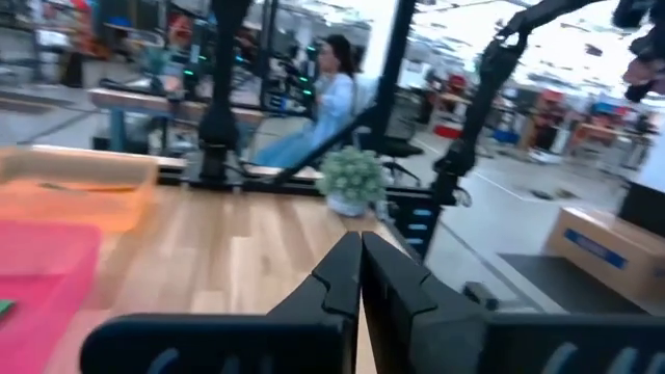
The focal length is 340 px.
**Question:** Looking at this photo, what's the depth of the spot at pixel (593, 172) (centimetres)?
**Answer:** I'd estimate 544.5 centimetres.

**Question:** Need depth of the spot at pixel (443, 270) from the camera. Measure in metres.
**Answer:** Estimated at 2.362 metres.

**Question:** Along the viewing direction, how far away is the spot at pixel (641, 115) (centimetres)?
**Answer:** 509.3 centimetres from the camera.

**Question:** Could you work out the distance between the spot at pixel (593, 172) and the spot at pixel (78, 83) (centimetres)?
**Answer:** Straight line: 765.7 centimetres.

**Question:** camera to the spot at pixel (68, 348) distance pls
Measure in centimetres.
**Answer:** The spot at pixel (68, 348) sits about 33.1 centimetres away.

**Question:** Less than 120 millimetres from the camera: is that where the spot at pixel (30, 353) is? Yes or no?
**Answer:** no

